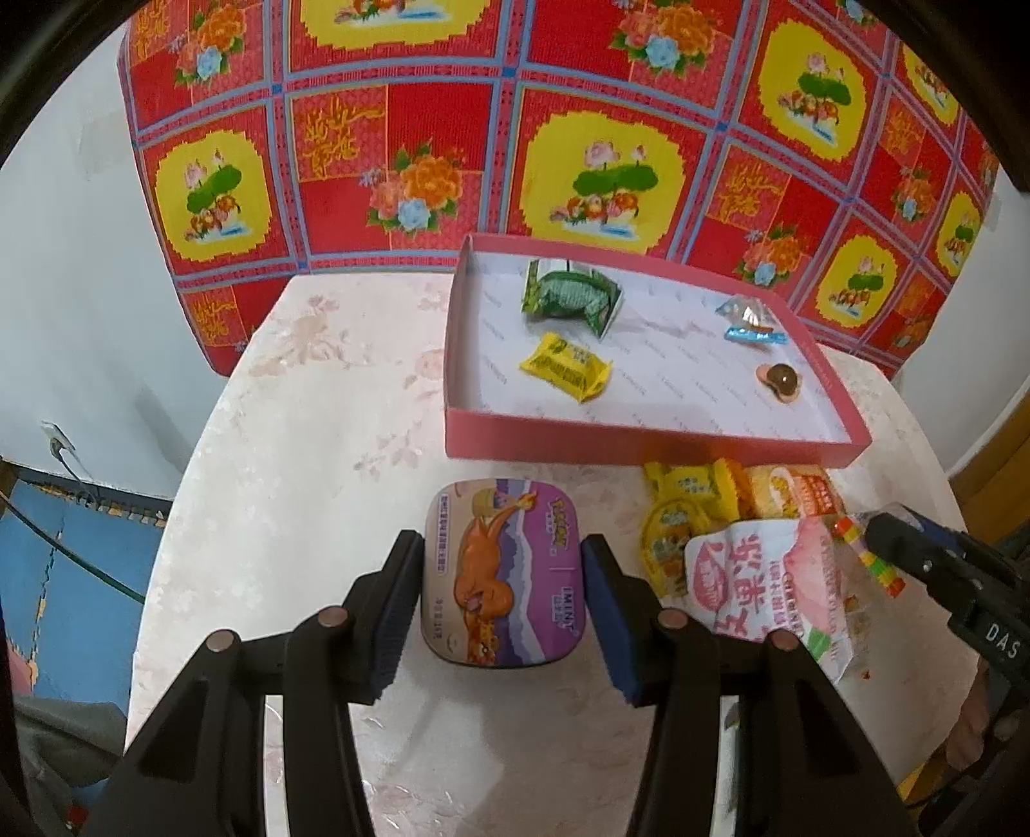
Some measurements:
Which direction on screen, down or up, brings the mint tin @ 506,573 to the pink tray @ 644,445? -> Up.
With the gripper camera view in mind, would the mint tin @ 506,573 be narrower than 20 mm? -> No.
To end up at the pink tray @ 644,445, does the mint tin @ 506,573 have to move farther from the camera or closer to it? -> Farther.
